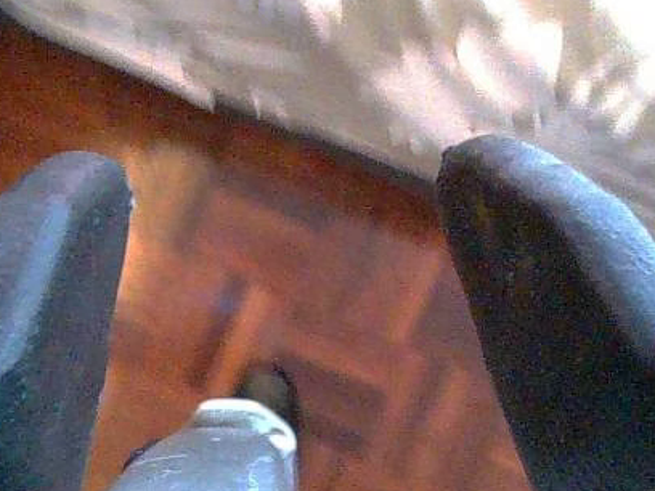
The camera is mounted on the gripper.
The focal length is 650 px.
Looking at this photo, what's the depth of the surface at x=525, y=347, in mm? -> I'd estimate 76mm.
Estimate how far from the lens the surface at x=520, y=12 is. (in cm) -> Maybe 31.1cm.
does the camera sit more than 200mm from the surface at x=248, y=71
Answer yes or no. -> yes
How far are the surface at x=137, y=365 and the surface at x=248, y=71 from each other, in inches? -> 14.2in
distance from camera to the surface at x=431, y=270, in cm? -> 70.0cm.
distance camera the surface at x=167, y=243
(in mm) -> Its depth is about 668mm.
